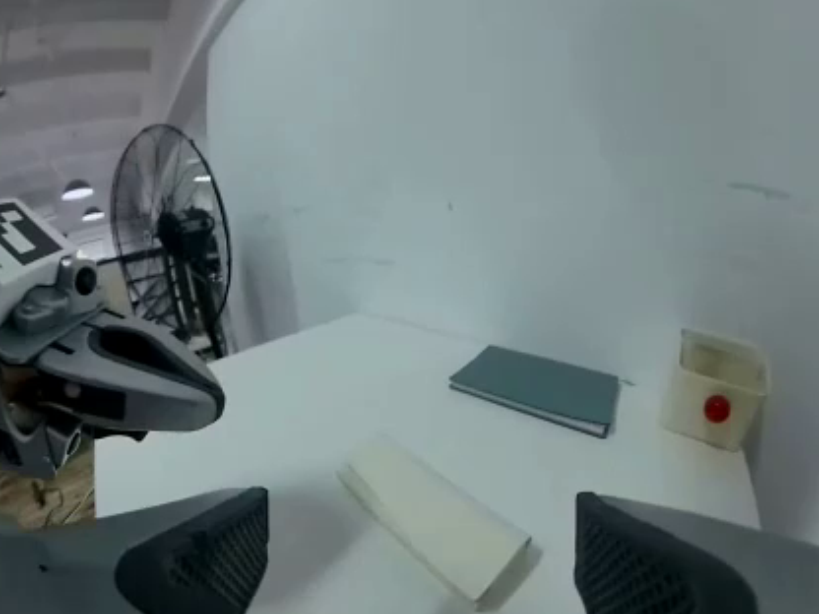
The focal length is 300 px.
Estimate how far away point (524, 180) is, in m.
0.44
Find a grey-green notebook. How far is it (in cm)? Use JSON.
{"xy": [534, 390], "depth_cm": 39.5}
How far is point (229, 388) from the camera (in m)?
0.46
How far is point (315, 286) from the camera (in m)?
0.94
